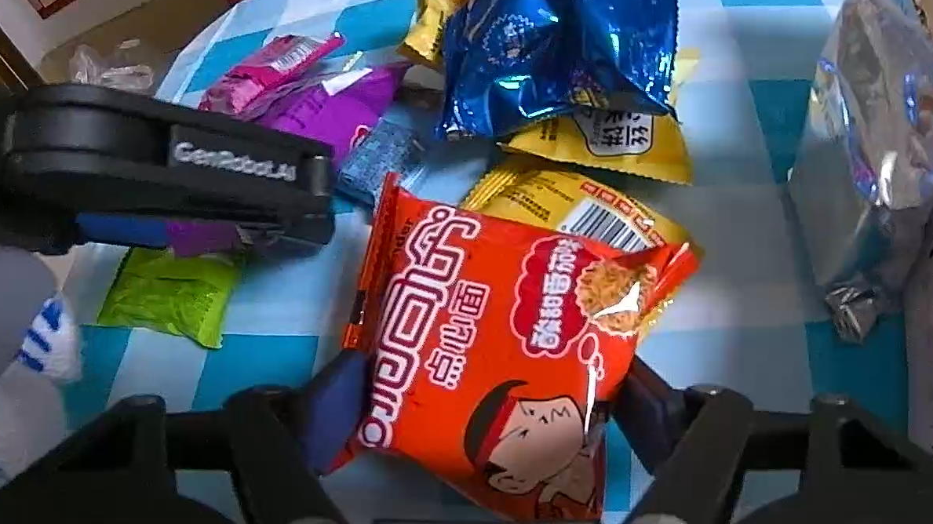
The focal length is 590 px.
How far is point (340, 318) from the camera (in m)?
0.206
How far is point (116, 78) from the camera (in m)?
0.652
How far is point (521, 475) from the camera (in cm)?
11.4
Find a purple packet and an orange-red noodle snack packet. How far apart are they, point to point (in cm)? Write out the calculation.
Purple packet: at (329, 108), depth ≈ 22.1 cm
Orange-red noodle snack packet: at (509, 355), depth ≈ 12.4 cm
Offset in the image plane ≈ 10.0 cm
Depth offset = 22.1 - 12.4 = 9.7 cm
Total distance = sqrt(offset in the image plane^2 + depth offset^2) = sqrt(10.0^2 + 9.7^2) = 13.9 cm
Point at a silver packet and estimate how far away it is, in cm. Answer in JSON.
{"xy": [878, 136], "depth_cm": 11.9}
